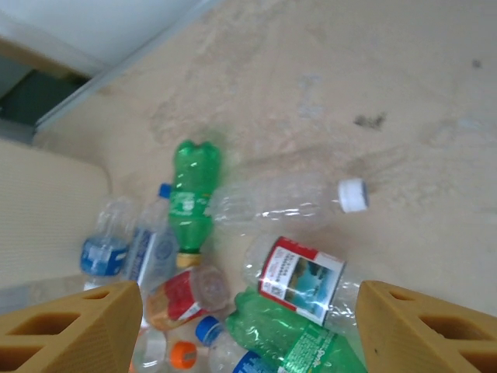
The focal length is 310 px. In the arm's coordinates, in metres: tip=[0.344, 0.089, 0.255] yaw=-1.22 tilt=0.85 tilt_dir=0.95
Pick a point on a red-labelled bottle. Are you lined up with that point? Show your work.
Red-labelled bottle: pixel (303, 280)
Spot straight below the gripper: (387, 262)
Gap right in the image ≈ -0.058 m
Gap up in the image ≈ -0.013 m
Image right, in the arm's axes = (cos(yaw), sin(yaw)) = (cos(-1.22), sin(-1.22)) = (0.344, -0.939)
Image up, in the arm's axes = (-sin(yaw), cos(yaw)) = (0.939, 0.344)
Move = gap right * image right + gap up * image up = -0.058 * (0.344, -0.939) + (-0.013) * (0.939, 0.344) = (-0.032, 0.050) m
New position = tip + move = (0.344, 0.089) + (-0.032, 0.050) = (0.312, 0.139) m
Length of the move = sqrt((-0.032)^2 + 0.050^2) = 0.059 m
Lined up (within 0.02 m)? 0.059 >= 0.02, so no
